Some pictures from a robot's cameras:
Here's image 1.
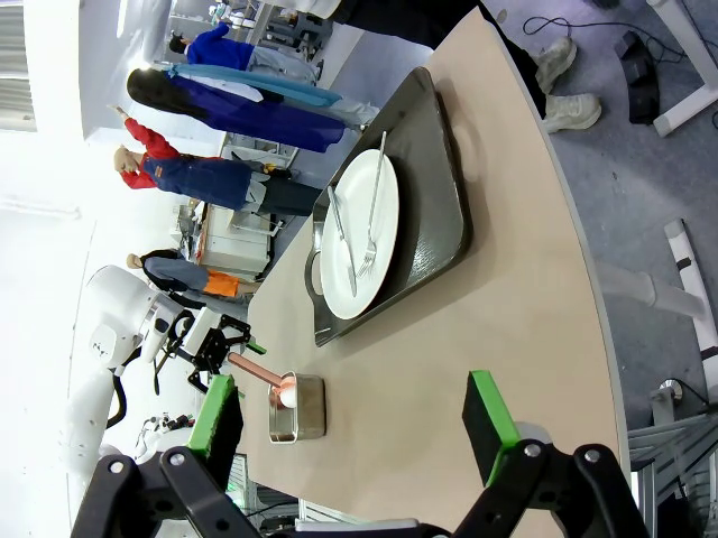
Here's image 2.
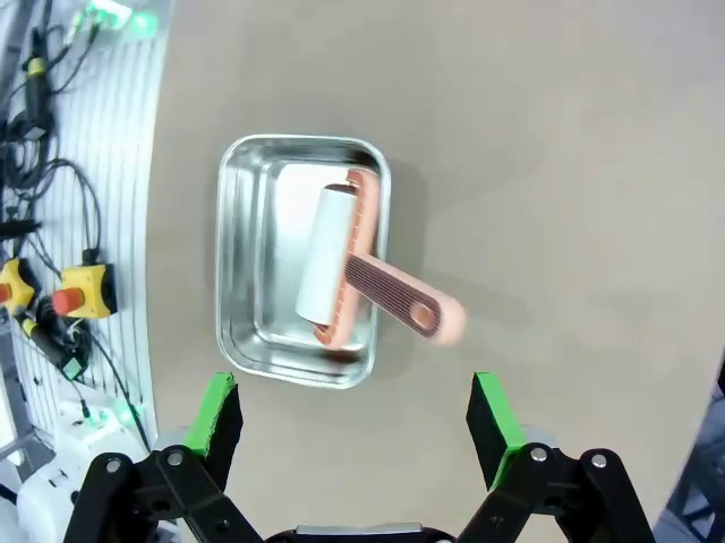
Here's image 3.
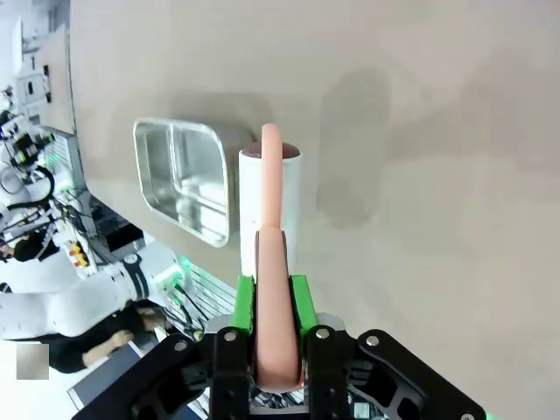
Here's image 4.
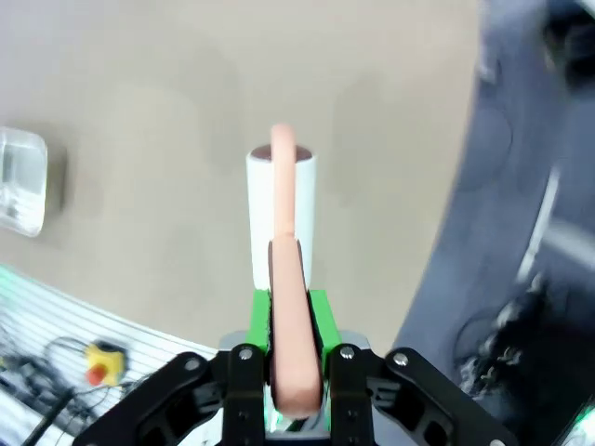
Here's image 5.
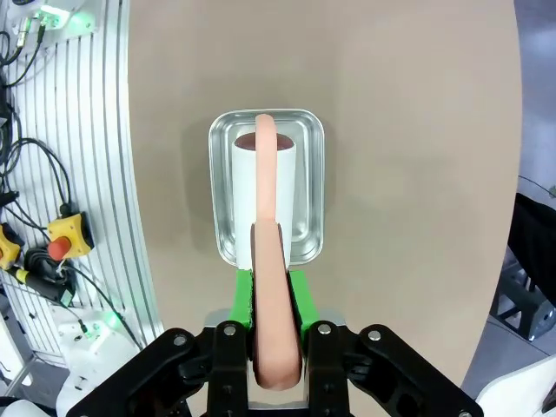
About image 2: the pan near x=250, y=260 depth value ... 0.348 metres
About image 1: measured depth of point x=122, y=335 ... 0.607 metres
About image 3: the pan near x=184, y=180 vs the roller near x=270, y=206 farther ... The pan
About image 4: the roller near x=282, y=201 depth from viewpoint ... 0.183 metres
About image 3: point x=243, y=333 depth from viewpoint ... 0.107 metres
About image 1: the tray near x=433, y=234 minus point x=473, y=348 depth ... 0.076 metres
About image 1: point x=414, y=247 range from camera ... 0.491 metres
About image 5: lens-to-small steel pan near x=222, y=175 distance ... 0.359 metres
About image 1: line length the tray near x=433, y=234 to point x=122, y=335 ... 0.531 metres
